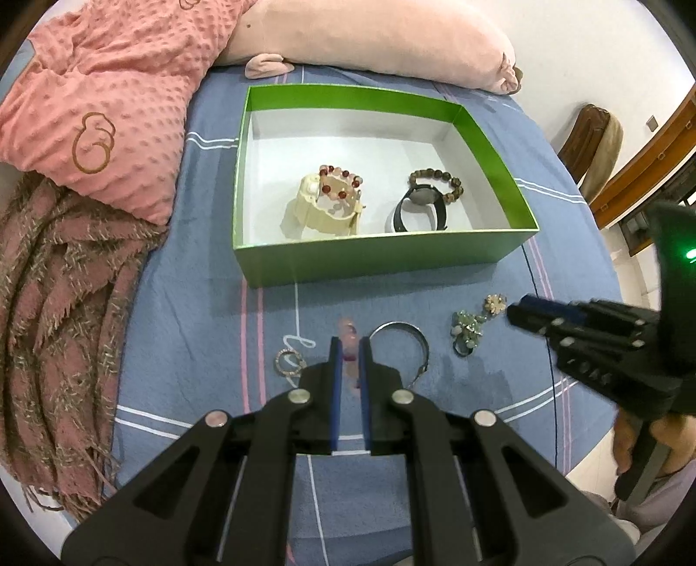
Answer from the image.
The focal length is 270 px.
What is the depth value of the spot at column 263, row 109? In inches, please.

9.8

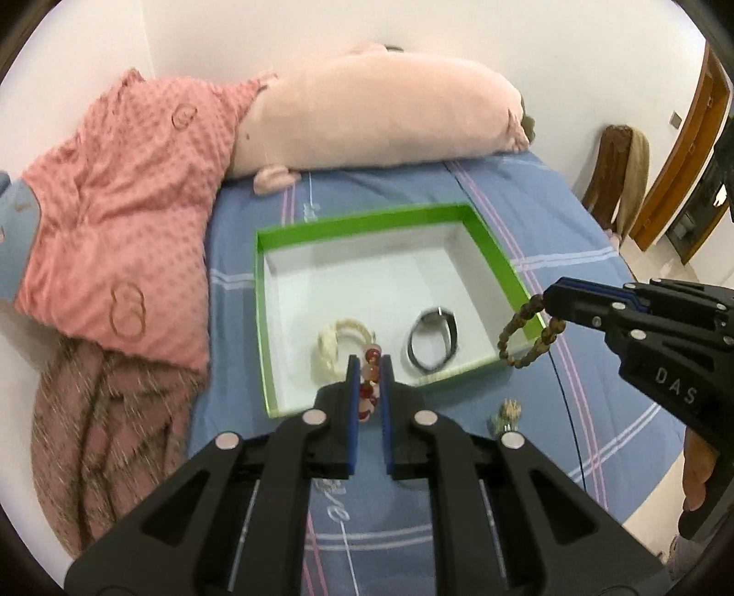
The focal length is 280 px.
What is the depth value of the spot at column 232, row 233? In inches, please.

15.6

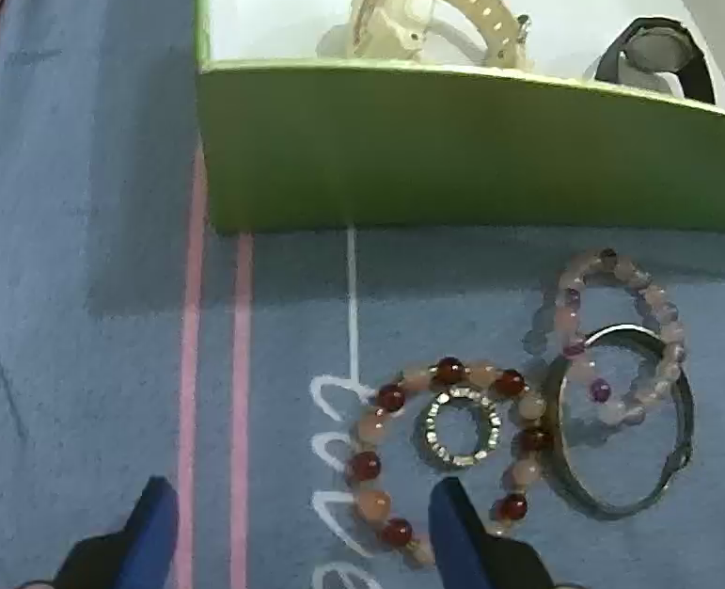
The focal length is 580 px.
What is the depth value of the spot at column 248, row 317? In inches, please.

6.1

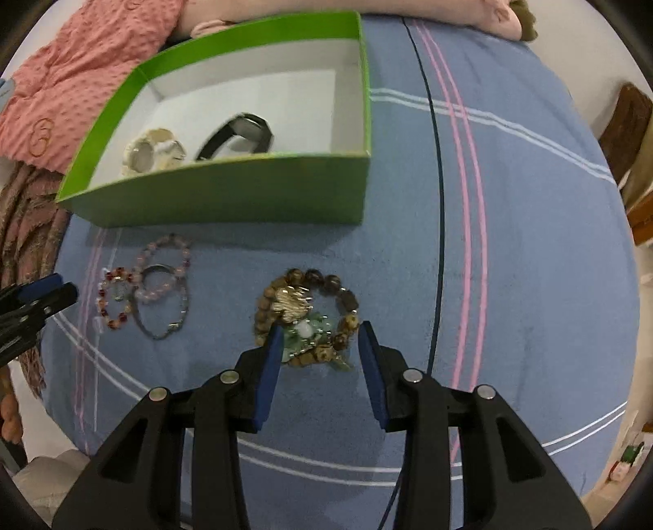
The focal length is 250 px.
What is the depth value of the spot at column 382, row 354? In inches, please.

3.5

